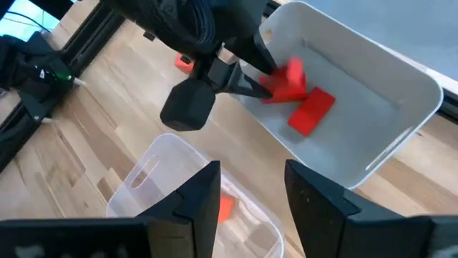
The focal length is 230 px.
Prompt: Which side of the orange-red block @ column 183, row 64 would I tap, right or left as seen in the image, to move it farther from the red block @ column 305, row 118?
[a] left [b] right
Response: b

Prompt: Of the orange-red block @ column 183, row 64 and the red block @ column 305, row 118, how many sit further left in the photo than the red block @ column 305, row 118: none or one?
[a] one [b] none
Response: a

